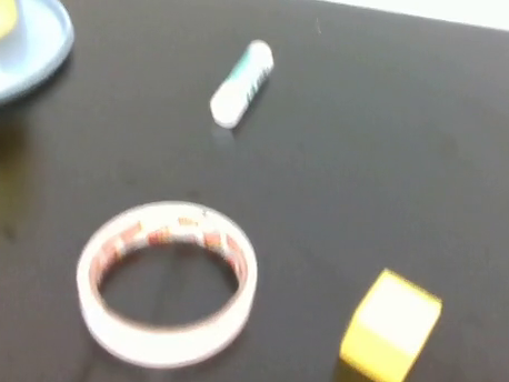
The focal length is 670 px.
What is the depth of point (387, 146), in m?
0.508
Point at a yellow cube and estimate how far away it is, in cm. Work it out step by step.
Pixel: (390, 328)
Opposite edges: (355, 311), (423, 349)
Size in the image = √((423 - 355)² + (349 - 311)²) = 78 px
Physical size ≈ 3.8 cm
Depth = focal length × physical size / size in the image = 670 × 3.8 / 78 = 32.6 cm
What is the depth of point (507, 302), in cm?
41.4
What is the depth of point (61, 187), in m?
0.432
